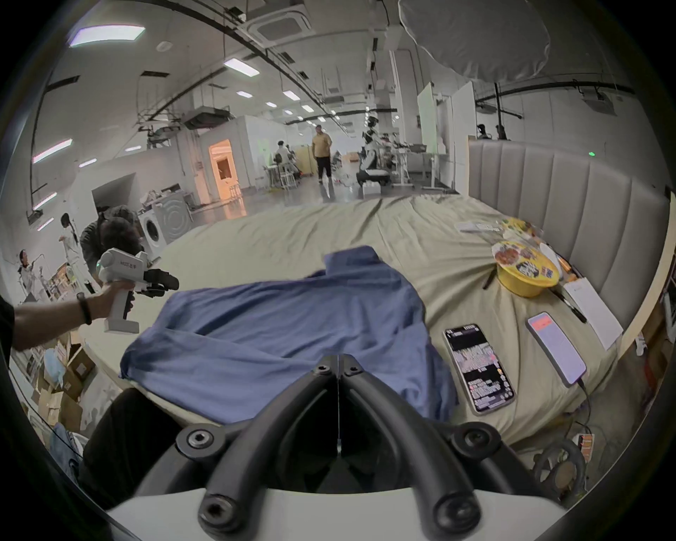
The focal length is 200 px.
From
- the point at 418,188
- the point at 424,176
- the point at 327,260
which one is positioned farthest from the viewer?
the point at 424,176

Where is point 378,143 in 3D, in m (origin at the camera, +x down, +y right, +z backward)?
(-2.596, 0.815, -3.490)

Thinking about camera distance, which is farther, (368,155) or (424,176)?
(424,176)

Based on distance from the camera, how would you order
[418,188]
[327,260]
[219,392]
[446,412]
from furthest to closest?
1. [418,188]
2. [327,260]
3. [219,392]
4. [446,412]

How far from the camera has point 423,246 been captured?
53.8 cm

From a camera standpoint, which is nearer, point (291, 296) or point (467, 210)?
point (291, 296)

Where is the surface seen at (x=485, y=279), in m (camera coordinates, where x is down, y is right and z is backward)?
(0.019, 0.342, -0.384)

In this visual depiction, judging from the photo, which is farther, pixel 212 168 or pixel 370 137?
pixel 212 168

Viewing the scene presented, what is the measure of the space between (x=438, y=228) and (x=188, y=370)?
784 millimetres

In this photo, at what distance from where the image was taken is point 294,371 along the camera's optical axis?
0.267m

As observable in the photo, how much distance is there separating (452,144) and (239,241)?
362.1cm

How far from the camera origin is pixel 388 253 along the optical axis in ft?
1.735

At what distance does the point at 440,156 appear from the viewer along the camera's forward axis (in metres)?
3.311

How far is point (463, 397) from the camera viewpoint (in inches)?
7.71

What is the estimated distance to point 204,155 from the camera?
18.137 feet

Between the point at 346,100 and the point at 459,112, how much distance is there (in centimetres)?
513.2

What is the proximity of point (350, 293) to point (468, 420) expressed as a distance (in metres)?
0.308

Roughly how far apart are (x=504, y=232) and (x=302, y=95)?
7770 millimetres

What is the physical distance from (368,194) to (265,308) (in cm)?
333.6

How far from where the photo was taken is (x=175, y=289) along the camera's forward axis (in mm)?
414

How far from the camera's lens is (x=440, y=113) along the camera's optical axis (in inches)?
107.98

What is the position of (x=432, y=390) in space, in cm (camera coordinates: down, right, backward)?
(14.4, 11.3, -19.5)

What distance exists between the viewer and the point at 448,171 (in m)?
3.071
